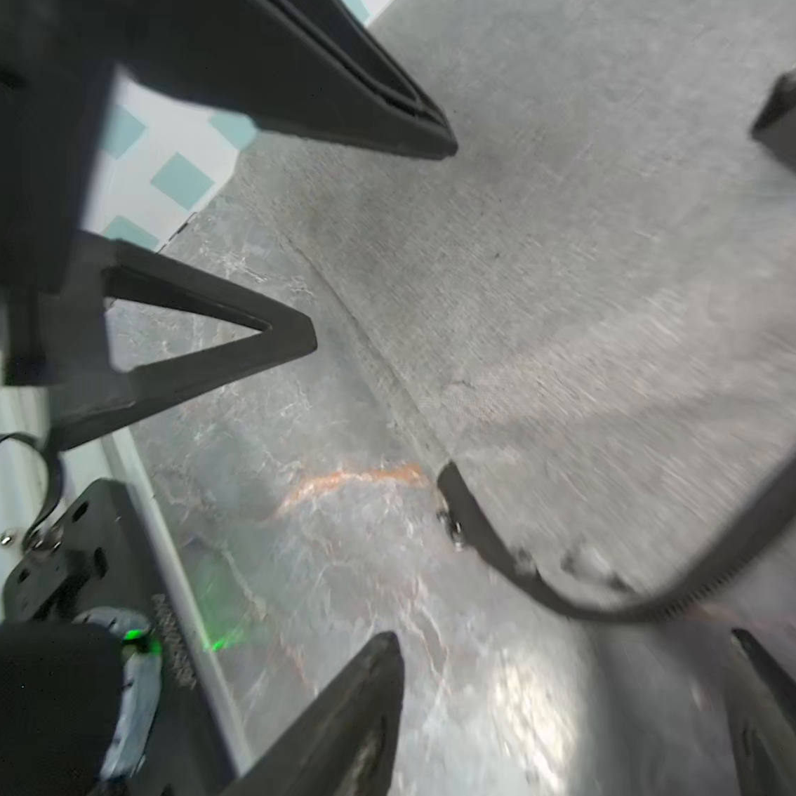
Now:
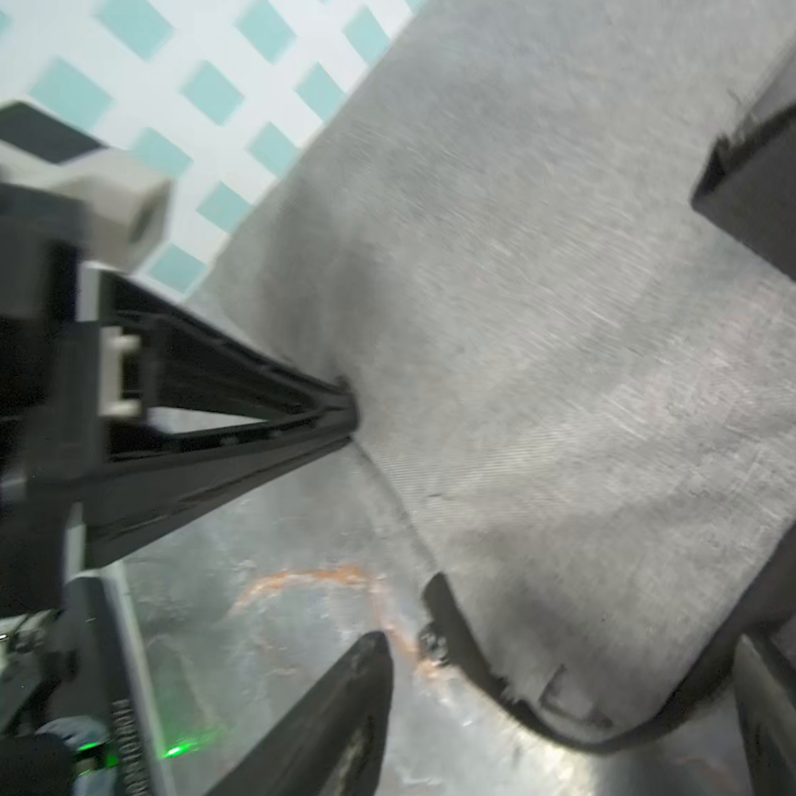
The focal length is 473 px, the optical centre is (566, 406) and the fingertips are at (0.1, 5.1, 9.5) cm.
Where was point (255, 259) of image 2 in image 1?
[281, 152]
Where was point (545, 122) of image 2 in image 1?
[606, 60]
